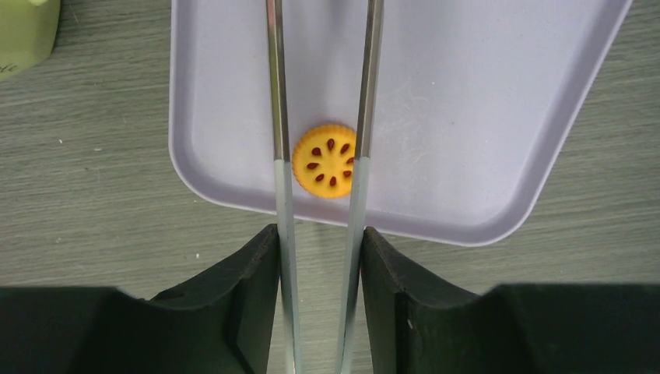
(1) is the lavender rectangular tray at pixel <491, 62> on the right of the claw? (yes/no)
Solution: Yes
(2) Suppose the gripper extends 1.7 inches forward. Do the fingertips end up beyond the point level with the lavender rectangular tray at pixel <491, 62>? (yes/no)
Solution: No
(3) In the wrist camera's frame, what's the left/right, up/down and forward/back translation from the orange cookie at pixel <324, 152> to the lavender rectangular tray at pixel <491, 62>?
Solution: Right 3.7 inches, up 1.9 inches, back 0.4 inches
